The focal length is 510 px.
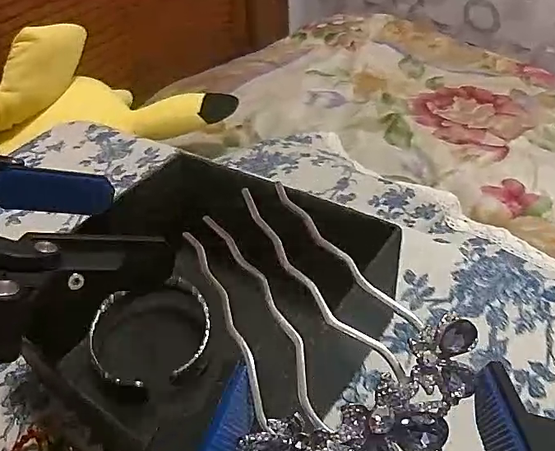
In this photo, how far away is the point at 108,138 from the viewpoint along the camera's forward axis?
411mm

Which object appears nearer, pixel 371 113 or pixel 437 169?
pixel 437 169

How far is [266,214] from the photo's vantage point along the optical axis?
9.40 inches

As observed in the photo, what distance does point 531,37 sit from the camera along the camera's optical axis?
1.694 m

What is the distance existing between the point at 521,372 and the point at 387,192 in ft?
1.669

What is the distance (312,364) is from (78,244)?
0.278 ft

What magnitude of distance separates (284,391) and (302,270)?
0.238ft

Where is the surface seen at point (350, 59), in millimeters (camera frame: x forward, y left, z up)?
(1158, -165, 397)

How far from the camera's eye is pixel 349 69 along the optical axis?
44.50 inches

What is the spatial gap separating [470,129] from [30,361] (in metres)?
0.918

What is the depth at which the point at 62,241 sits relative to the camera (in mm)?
144

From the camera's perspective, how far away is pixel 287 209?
230mm

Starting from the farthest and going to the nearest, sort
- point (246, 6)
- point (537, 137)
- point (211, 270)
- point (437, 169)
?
point (246, 6) → point (537, 137) → point (437, 169) → point (211, 270)

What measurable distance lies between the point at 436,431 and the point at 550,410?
0.117 metres

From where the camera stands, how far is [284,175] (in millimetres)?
704

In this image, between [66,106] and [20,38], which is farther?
[66,106]

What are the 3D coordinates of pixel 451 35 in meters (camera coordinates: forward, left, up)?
(1.900, -0.692, 0.793)

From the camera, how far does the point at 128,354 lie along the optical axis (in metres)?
0.229

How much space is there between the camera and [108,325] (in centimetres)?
24.2

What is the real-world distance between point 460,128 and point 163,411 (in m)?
0.882

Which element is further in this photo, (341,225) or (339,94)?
(339,94)

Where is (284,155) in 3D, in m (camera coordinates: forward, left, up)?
(0.742, -0.009, 0.102)

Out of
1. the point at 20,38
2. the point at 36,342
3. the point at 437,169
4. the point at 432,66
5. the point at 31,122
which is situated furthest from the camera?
the point at 432,66
